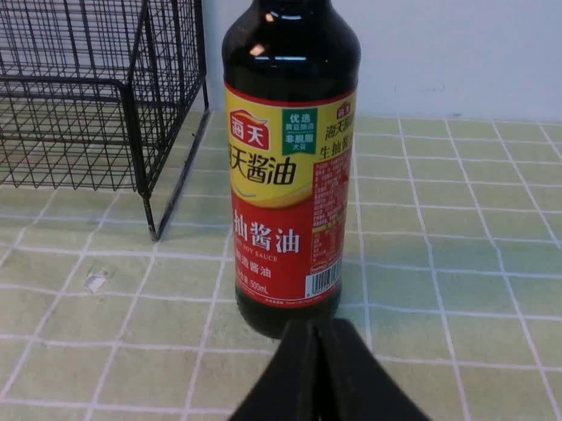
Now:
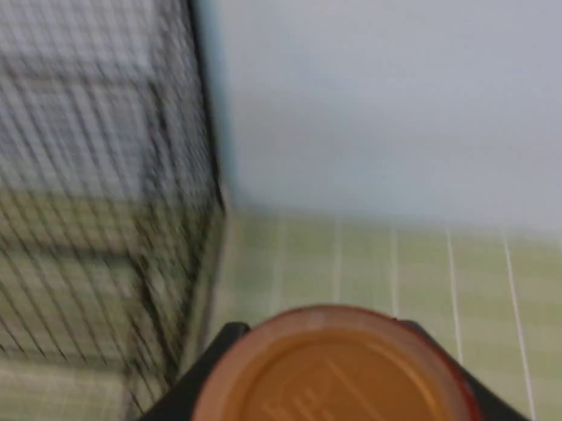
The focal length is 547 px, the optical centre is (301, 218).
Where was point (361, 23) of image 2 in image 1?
out of view
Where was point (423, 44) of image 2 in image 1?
out of view
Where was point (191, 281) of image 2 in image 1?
[180, 119]
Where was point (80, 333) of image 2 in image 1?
[81, 172]
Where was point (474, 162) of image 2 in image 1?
[408, 39]
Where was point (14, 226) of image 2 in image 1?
[23, 117]
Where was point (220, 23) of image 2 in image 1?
out of view
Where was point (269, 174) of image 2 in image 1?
hidden
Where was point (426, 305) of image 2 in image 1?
[381, 156]
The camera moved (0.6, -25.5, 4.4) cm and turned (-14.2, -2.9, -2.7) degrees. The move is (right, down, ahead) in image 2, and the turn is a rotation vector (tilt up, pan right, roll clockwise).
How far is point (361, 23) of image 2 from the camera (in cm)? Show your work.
Same point in image 1: out of view, so can't triangulate
Depth by eye ≈ 34.8 cm
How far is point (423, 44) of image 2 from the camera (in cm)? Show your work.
Same point in image 1: out of view, so can't triangulate
Depth by eye ≈ 35.6 cm
